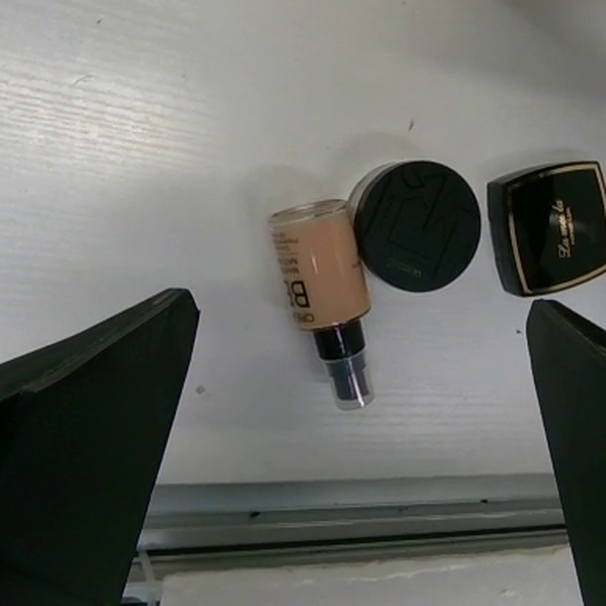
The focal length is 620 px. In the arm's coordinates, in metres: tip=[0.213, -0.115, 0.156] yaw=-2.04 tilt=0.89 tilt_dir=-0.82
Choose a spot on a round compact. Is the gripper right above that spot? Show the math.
Round compact: pixel (416, 212)
Spot straight below the gripper: (250, 253)
Error right in the image ~ 0.071 m
Error up in the image ~ 0.019 m
Image right, in the arm's axes = (cos(yaw), sin(yaw)) = (cos(-2.04), sin(-2.04)) = (-0.452, -0.892)
Image up, in the arm's axes = (-sin(yaw), cos(yaw)) = (0.892, -0.452)
Move = error right * image right + error up * image up = 0.071 * (-0.452, -0.892) + 0.019 * (0.892, -0.452) = (-0.015, -0.072) m
Target = tip + move = (0.213, -0.115) + (-0.015, -0.072) = (0.198, -0.187) m
Distance to move = sqrt((-0.015)**2 + (-0.072)**2) = 0.074 m
Lined up (within 0.02 m)? 0.074 >= 0.02, so no
